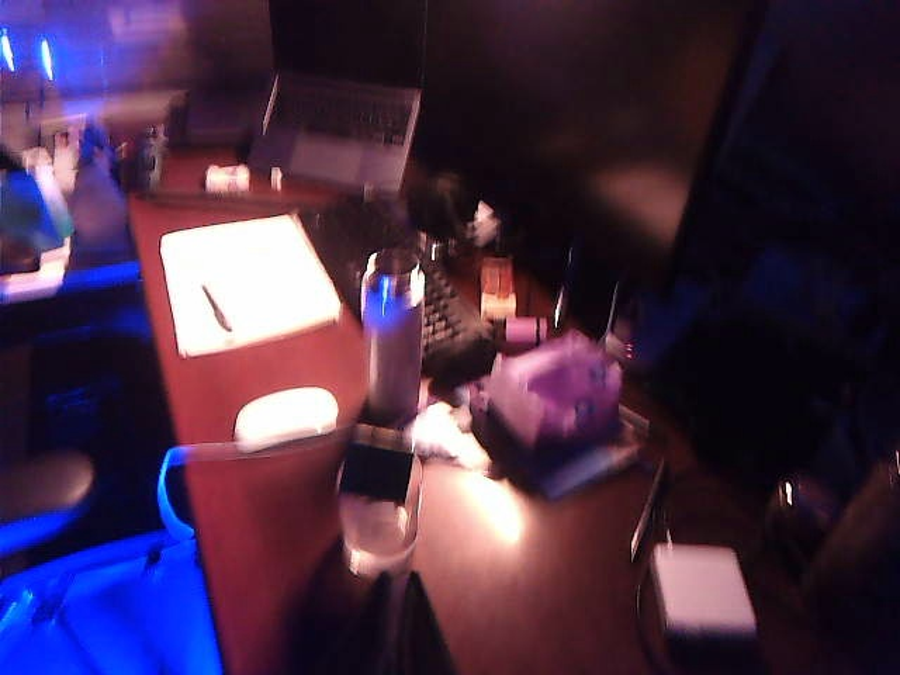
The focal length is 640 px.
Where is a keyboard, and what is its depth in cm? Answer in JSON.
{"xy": [355, 228], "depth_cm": 106.7}
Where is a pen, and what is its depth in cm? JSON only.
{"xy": [639, 535], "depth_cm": 65.8}
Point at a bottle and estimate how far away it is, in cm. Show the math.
Position in the image: (391, 291)
Edge pixels: (366, 337), (421, 337)
Apparent span = 421 - 366 = 55 px
Actual span ≈ 6.1 cm
Depth = focal length × actual span / apparent span = 640 × 6.1 / 55 = 71.0 cm
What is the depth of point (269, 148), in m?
1.273
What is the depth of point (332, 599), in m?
0.589
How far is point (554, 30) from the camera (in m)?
0.821
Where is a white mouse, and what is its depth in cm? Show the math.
Position in the image: (304, 411)
Edge pixels: (235, 429), (336, 403)
Apparent span = √((336 - 235)² + (429 - 403)²) = 104 px
Actual span ≈ 11.8 cm
Depth = focal length × actual span / apparent span = 640 × 11.8 / 104 = 72.6 cm
